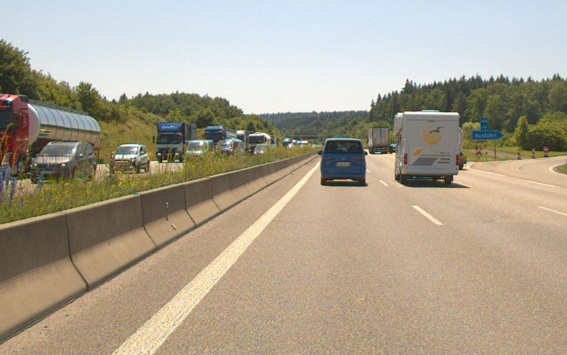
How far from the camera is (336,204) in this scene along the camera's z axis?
2311 centimetres

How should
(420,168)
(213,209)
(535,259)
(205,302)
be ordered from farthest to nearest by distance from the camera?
(420,168) → (213,209) → (535,259) → (205,302)

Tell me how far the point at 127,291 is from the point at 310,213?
1101 centimetres

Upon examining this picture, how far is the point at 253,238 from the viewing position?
14.5 meters

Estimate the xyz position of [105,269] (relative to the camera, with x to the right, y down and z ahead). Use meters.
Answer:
(-2.03, 1.00, 10.11)

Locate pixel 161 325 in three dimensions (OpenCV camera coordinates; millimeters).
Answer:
(-1039, 1207, 7550)

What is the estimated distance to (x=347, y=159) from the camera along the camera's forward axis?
3359 centimetres

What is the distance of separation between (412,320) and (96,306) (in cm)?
304

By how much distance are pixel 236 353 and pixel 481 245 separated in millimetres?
7854

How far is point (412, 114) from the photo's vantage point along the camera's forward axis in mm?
34141

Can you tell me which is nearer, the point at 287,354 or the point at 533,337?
the point at 287,354

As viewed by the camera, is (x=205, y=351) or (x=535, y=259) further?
(x=535, y=259)

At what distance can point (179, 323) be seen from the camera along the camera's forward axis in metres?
7.69

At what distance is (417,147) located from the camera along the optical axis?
3414 centimetres

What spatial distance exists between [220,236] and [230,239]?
0.49 m

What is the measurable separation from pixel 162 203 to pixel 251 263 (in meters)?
3.07

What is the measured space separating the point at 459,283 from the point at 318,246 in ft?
13.2

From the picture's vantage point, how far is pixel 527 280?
9.91 meters

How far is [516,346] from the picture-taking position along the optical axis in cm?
667

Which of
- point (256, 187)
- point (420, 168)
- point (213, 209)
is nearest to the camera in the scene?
point (213, 209)

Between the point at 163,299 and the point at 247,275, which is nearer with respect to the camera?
the point at 163,299

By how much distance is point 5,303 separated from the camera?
7309mm

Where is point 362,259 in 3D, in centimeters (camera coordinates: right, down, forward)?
(107, 107, 1172)
